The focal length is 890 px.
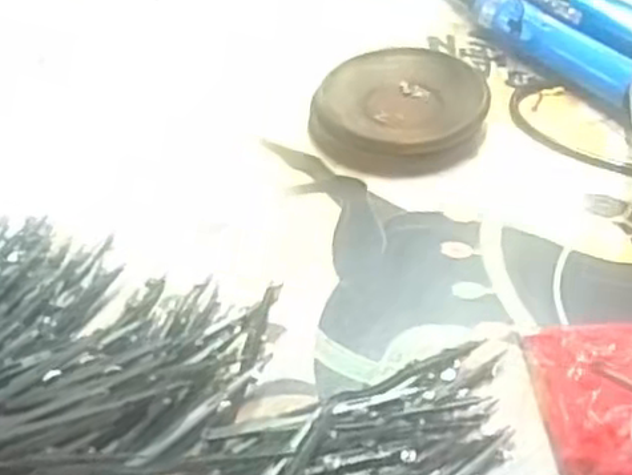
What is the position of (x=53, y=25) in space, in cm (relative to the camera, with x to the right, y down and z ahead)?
(-20.2, -16.5, 71.1)

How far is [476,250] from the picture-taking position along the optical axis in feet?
1.738

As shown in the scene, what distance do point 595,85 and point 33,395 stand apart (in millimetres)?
427

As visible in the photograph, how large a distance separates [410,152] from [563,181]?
0.337 feet

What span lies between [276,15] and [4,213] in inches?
11.33

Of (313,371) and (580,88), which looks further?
(580,88)

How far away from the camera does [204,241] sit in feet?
1.769

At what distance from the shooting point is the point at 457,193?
0.568 metres

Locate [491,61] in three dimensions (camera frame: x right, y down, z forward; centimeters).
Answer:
(13.6, -13.6, 67.5)

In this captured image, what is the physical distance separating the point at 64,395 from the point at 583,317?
0.270 metres

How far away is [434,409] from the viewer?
432 mm

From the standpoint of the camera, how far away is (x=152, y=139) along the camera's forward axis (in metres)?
0.610

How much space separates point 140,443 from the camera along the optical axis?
42.0 cm

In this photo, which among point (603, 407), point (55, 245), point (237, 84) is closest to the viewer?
point (603, 407)

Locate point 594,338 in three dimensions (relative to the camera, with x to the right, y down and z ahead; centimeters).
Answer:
(14.5, 5.3, 45.8)

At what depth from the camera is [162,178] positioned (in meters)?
0.583

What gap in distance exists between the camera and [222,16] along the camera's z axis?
2.411ft

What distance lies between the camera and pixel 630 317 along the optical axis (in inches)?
19.13

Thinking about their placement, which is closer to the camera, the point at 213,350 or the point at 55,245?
the point at 213,350

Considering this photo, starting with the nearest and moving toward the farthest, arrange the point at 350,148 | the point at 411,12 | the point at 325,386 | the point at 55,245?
the point at 325,386, the point at 55,245, the point at 350,148, the point at 411,12

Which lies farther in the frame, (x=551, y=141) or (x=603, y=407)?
(x=551, y=141)

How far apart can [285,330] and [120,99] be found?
0.246 meters

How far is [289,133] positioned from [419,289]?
6.36 inches
